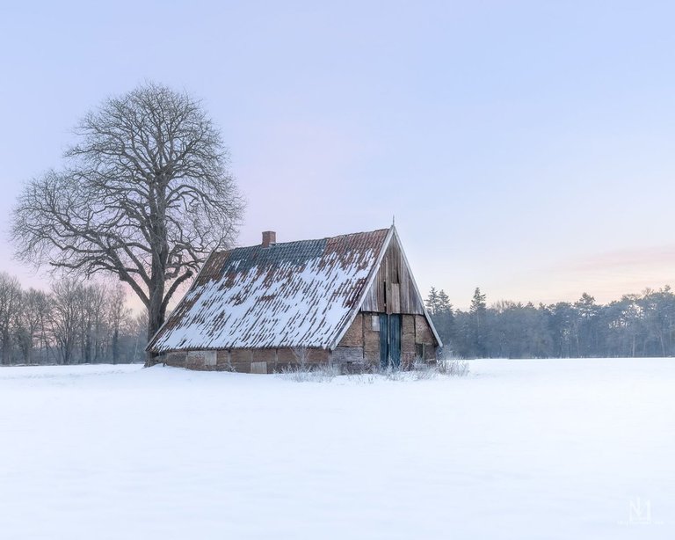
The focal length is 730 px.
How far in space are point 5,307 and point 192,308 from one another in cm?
4606

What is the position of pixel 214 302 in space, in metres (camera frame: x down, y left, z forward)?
(1.59, 6.14, 36.47)

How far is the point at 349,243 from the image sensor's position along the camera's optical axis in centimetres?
3394

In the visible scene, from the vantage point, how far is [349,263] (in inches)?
1289

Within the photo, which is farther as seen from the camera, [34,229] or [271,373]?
[34,229]

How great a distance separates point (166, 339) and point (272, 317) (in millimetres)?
7426

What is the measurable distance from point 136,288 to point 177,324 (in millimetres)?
3791

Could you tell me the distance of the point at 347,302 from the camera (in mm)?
30578

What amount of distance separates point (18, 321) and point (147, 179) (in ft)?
146

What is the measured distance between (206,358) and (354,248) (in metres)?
8.60

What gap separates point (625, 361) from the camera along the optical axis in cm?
5709

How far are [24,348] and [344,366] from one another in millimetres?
54852

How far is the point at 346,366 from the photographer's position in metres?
29.7

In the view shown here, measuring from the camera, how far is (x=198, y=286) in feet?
129

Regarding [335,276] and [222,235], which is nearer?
[335,276]

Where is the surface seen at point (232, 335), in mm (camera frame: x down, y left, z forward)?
(2947, 4727, 33031)

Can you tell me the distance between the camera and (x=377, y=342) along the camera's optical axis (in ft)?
103

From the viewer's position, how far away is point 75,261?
38.5 meters

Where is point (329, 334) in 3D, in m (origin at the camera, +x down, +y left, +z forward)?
(2.58, 0.33, 29.33)

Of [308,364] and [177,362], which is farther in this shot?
[177,362]

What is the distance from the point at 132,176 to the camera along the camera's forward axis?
38281 millimetres
